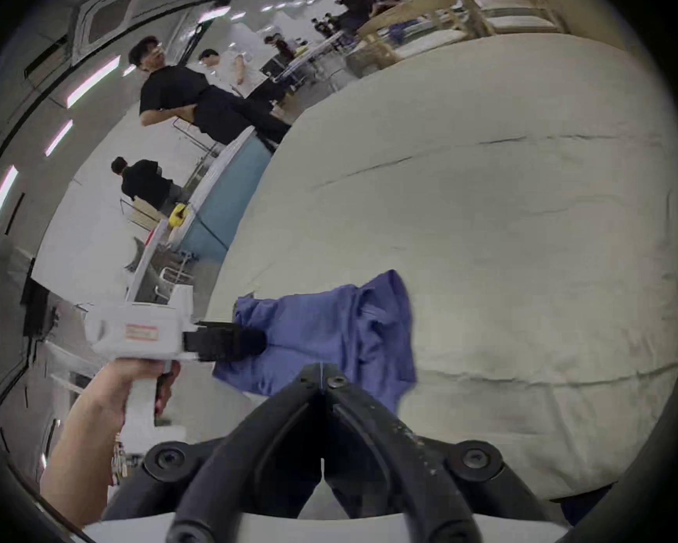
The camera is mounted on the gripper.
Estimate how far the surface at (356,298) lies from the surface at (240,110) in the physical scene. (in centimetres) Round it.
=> approx. 145 centimetres
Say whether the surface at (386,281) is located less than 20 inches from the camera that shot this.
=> yes
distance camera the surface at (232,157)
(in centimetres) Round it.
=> approx. 71 centimetres
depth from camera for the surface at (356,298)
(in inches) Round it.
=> approx. 10 inches
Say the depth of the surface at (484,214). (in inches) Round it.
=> approx. 9 inches
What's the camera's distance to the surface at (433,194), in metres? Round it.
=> approx. 0.30 metres
